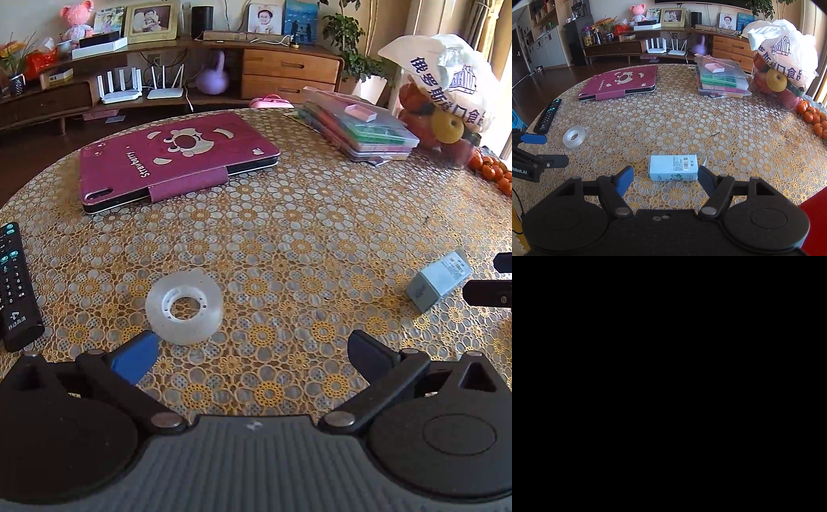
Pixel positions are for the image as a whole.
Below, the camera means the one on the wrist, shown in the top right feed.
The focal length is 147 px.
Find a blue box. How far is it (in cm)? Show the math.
Position in the image: (673, 167)
Edges: (672, 155), (673, 181)
Size in pixels = sqrt((673 - 672)**2 + (181 - 155)**2) = 26 px
Physical size ~ 3.9 cm
Depth = focal length * physical size / size in pixels = 147 * 3.9 / 26 = 22.0 cm
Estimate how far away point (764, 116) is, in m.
0.310
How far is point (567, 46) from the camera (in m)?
2.036
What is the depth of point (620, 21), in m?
1.589
